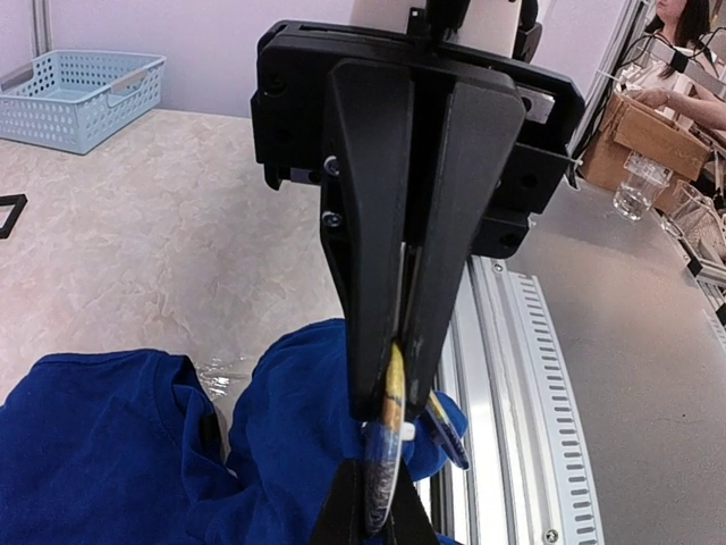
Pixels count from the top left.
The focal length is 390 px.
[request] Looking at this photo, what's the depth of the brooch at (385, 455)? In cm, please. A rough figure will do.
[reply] Roughly 6 cm.
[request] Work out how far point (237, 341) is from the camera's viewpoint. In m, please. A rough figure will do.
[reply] I'd estimate 0.29 m.
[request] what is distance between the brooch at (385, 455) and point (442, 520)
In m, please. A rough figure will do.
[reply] About 0.21 m apart.
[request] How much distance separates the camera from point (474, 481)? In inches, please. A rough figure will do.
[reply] 10 in.
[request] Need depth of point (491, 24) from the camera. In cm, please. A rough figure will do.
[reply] Its depth is about 10 cm.
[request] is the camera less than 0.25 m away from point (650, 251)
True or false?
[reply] False
